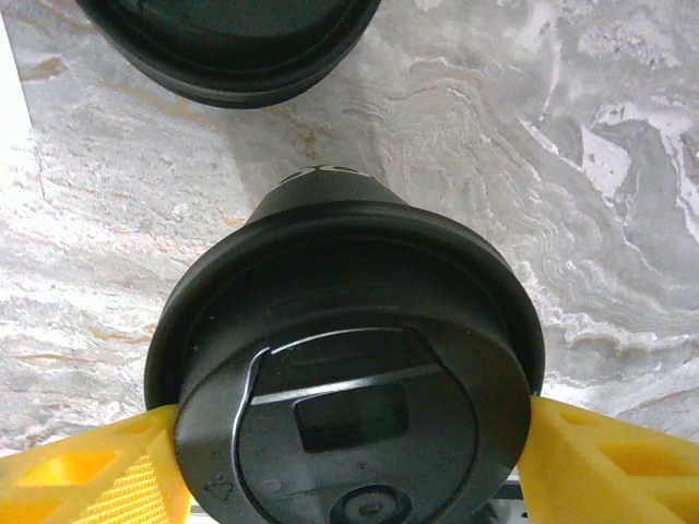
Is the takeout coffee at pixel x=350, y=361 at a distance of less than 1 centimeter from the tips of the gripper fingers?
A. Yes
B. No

B

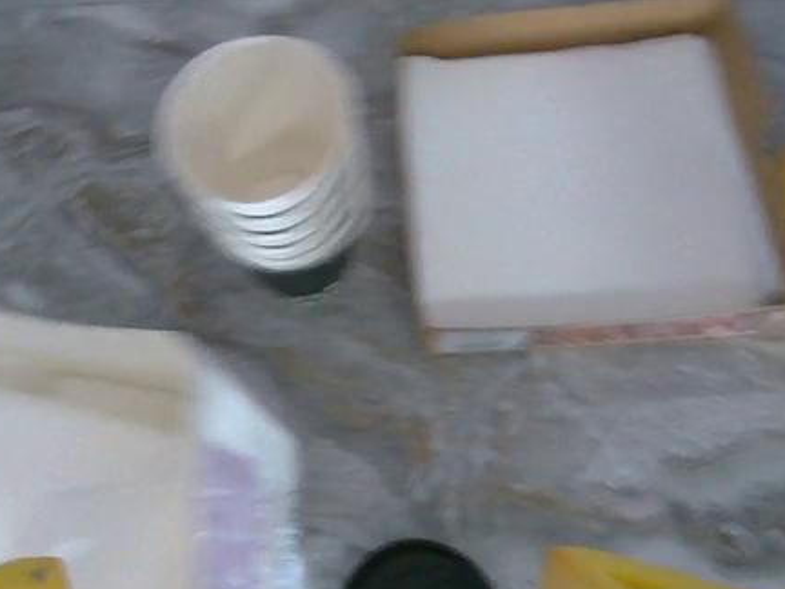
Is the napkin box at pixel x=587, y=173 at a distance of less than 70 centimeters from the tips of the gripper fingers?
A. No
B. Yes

B

